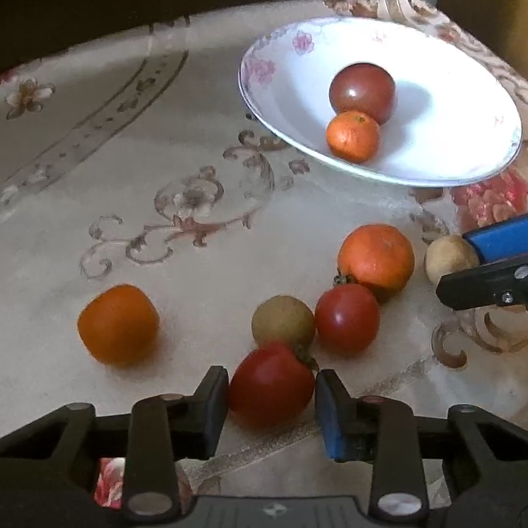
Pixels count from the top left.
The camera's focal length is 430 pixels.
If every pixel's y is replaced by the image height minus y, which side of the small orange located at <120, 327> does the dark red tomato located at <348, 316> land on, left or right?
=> right
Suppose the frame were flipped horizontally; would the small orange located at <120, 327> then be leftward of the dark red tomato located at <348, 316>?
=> no
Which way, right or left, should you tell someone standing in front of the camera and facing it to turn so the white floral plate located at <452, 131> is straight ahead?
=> left
